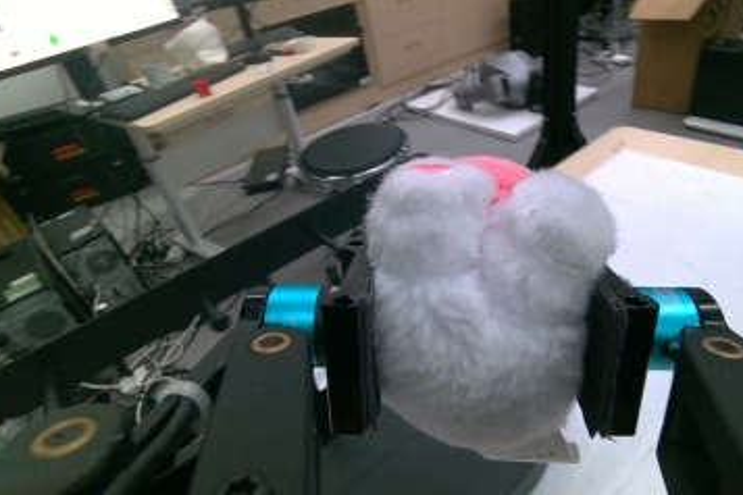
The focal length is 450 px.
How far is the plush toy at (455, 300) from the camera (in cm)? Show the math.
Physical size ~ 3.9 cm
Edges: (376, 287), (583, 323)
Size in the image = sqrt((583 - 376)**2 + (323 - 287)**2) = 210 px
Distance = focal length * physical size / size in the image = 450 * 3.9 / 210 = 8.4 cm
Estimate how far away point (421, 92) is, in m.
2.870
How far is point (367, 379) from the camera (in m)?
0.079
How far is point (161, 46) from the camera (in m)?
1.499
